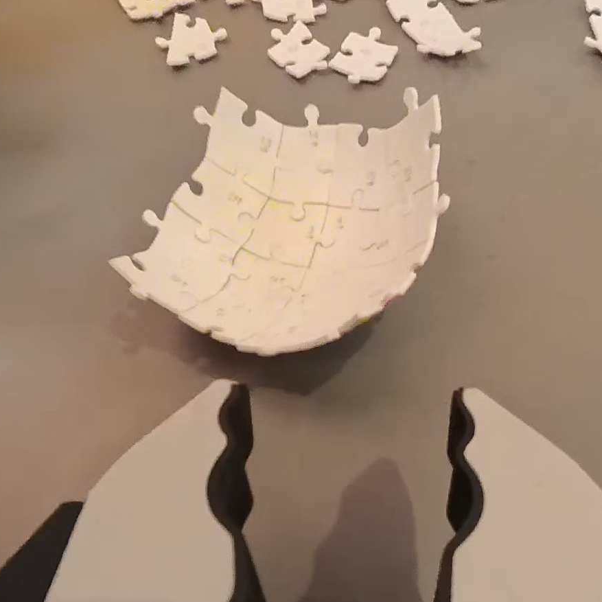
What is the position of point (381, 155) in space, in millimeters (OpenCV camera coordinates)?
(32, -50, 223)

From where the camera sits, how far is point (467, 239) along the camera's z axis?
0.230 m

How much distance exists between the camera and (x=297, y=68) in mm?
304

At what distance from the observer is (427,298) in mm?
214

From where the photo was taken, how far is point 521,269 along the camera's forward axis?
218 mm

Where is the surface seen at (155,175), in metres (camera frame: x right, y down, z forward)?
(-0.061, -0.050, 0.271)

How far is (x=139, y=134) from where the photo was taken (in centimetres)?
29.0

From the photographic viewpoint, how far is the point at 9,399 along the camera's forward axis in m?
0.205

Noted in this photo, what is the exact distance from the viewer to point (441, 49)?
0.300m

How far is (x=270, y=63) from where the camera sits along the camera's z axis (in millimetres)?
314

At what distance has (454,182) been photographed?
0.824 feet
